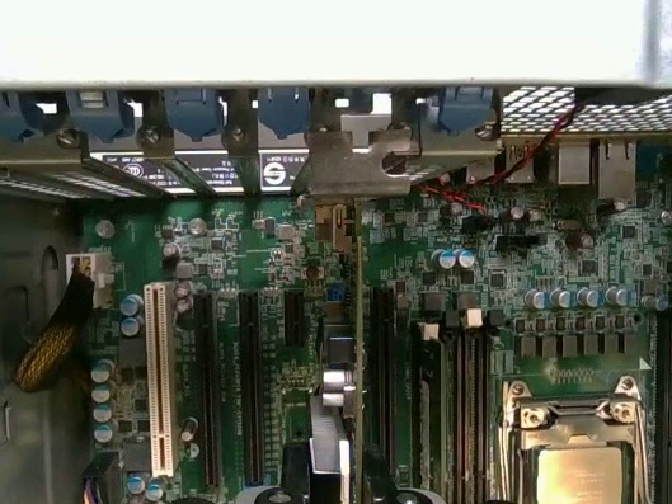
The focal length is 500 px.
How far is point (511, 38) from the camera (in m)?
0.082
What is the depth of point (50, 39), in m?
0.077
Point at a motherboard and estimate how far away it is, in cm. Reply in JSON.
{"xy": [515, 301], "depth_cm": 23.9}
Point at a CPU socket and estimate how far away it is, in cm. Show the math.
Location: (574, 466)
Endpoints: (499, 471), (646, 464)
Size in pixels = √((646 - 499)² + (471 - 464)²) = 147 px
True size ≈ 7.5 cm
Distance = focal length × true size / size in pixels = 500 × 7.5 / 147 = 25.5 cm
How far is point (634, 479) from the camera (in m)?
0.241
